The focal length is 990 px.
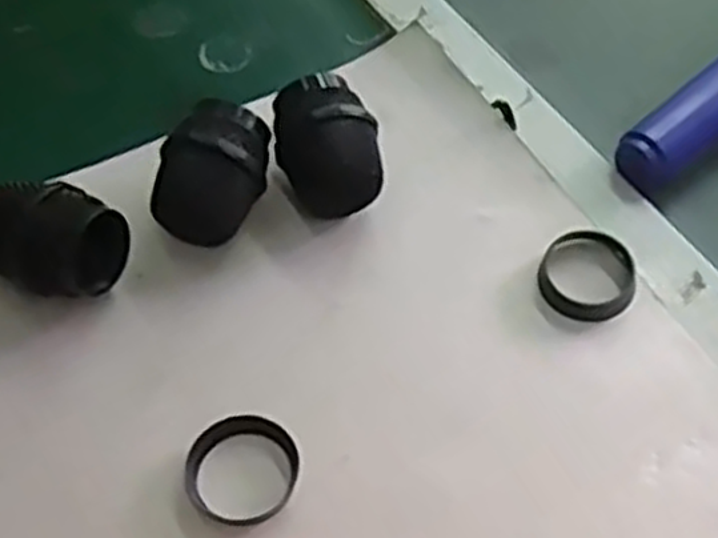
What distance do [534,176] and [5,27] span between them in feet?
1.035

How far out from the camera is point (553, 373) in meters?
0.424

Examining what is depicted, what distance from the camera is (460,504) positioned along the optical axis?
39.2cm

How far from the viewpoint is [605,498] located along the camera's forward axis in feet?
1.279

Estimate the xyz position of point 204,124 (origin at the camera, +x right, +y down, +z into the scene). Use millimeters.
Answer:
(-69, -65, 448)

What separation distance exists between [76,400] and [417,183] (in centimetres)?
18.5

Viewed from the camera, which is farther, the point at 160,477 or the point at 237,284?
the point at 237,284

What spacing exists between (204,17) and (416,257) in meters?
0.207

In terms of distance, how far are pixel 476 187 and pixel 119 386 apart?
189 millimetres

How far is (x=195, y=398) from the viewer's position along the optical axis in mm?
409

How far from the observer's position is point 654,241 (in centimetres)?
46.0

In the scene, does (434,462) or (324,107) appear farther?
(324,107)

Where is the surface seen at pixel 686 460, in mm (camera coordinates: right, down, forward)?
(134, 78, 398)

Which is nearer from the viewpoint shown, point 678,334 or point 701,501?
point 701,501

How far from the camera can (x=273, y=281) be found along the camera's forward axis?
45.4cm

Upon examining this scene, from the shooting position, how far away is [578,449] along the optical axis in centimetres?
40.3

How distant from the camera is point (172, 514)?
386 mm

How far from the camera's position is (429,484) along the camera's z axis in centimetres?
39.7

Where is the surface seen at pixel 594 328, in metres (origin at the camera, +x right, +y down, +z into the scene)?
(0.105, 0.026, 0.434)

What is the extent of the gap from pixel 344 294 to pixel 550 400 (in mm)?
103

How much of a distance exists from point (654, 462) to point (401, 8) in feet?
0.963
